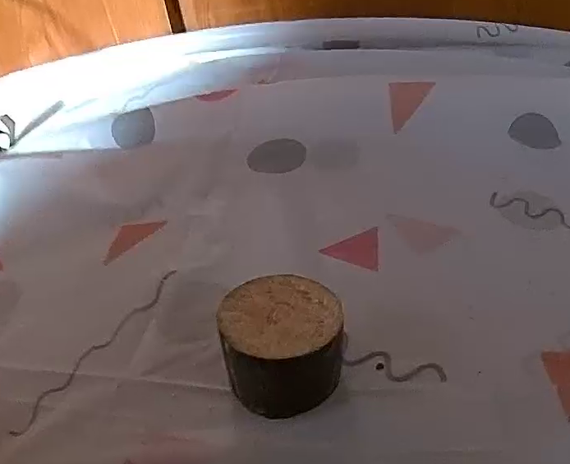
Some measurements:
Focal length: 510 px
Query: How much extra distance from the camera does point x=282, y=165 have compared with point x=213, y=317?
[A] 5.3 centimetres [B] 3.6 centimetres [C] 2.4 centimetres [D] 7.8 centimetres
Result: [D]
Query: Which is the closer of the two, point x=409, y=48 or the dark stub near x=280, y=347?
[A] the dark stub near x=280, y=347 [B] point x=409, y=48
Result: [A]
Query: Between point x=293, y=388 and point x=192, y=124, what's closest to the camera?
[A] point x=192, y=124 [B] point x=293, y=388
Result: [B]
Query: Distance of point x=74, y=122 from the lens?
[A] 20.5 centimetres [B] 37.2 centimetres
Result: [B]
